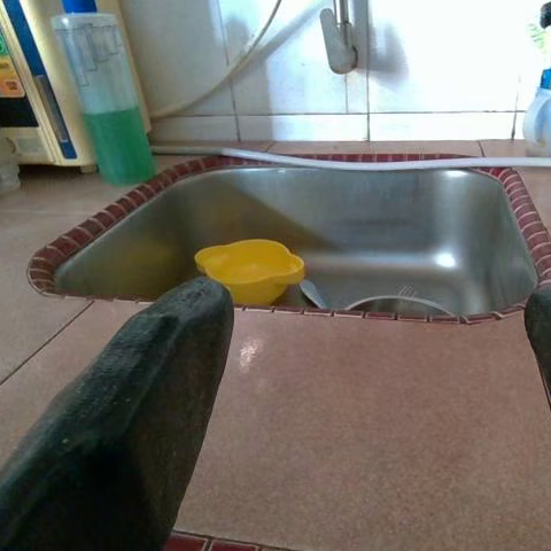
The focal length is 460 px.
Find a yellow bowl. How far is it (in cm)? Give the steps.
Position in the image: (255, 269)
Opposite edges: (201, 272), (303, 272)
Size in the image = 303 - 201 = 102 px
Physical size: about 12.9 cm
Depth = focal length * physical size / size in the image = 460 * 12.9 / 102 = 58.2 cm
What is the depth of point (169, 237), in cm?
55.1
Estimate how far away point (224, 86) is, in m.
0.64
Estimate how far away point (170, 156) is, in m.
0.62
